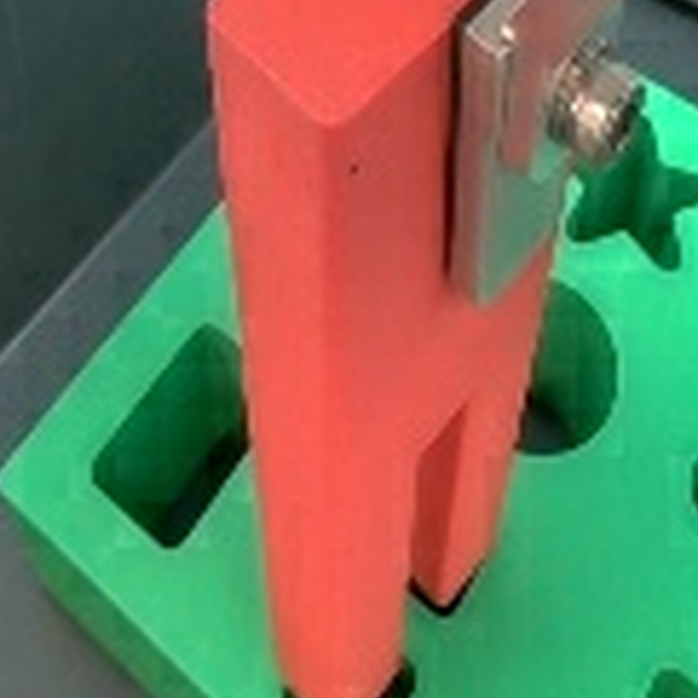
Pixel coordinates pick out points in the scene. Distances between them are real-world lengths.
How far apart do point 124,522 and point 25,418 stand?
94 millimetres

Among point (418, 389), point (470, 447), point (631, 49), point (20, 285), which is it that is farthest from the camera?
point (631, 49)

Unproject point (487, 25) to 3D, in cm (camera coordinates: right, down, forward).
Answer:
(1.7, -3.0, 11.0)

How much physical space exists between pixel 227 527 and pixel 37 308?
0.458ft

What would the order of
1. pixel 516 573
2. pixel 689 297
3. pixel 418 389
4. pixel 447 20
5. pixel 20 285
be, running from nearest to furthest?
pixel 447 20 → pixel 418 389 → pixel 516 573 → pixel 689 297 → pixel 20 285

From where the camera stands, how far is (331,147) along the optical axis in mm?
107

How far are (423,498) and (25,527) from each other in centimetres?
12.1

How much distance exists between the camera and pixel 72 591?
0.266 m

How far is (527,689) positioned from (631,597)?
36mm

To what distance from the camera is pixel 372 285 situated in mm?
127

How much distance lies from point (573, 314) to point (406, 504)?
0.136 m

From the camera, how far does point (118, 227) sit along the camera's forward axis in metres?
0.369

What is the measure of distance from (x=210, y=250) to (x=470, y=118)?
189mm

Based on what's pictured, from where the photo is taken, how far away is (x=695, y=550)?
0.803ft

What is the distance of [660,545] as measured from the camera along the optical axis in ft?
0.807

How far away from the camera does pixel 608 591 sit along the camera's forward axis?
9.45 inches

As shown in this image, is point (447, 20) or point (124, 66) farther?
point (124, 66)

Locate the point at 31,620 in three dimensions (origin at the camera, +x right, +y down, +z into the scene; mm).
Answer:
(-102, 66, 291)

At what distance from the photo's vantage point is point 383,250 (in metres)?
0.125

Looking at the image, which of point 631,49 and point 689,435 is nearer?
point 689,435

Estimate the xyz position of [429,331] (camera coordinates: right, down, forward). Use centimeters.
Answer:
(1.3, -0.2, 14.7)

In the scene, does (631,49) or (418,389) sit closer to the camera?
(418,389)

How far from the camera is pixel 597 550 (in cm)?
24.5
